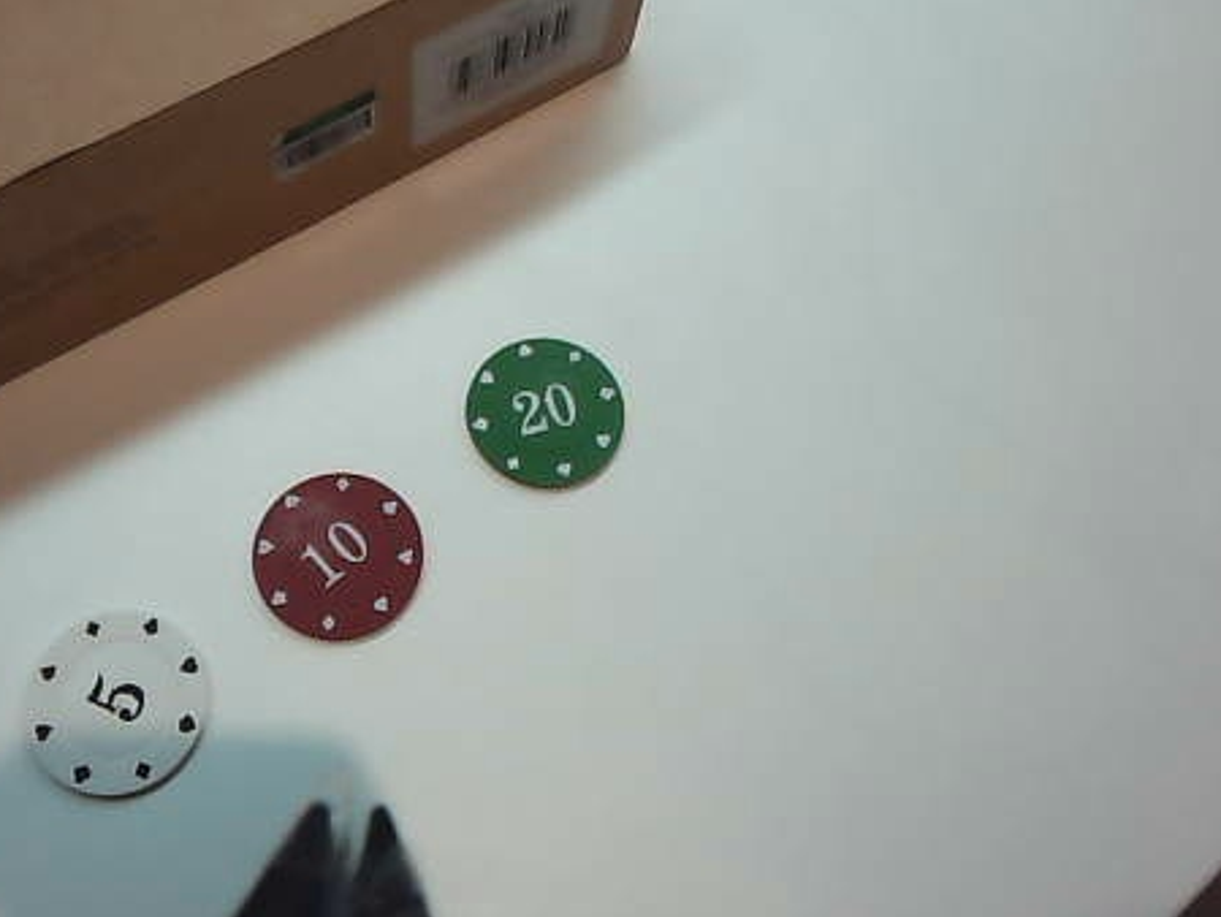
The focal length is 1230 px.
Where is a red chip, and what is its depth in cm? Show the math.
Position in the image: (337, 554)
Edge pixels: (299, 633), (376, 480)
Size in pixels = sqrt((376 - 299)**2 + (633 - 480)**2) = 171 px
Physical size ~ 3.9 cm
Distance from the camera = focal length * physical size / size in pixels = 1230 * 3.9 / 171 = 28.1 cm
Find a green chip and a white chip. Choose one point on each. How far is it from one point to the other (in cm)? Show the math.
Green chip: at (546, 413), depth ~ 29.9 cm
White chip: at (118, 704), depth ~ 26.6 cm
Difference in the image plane ~ 11.3 cm
Depth difference = 29.9 - 26.6 = 3.3 cm
Distance = sqrt(difference in the image plane**2 + depth difference**2) = sqrt(11.3**2 + 3.3**2) = 11.8 cm
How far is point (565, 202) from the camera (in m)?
0.325
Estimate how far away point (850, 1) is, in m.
0.359
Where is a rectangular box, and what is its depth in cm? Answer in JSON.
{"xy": [88, 90], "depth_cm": 25.2}
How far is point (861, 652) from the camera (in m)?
0.282
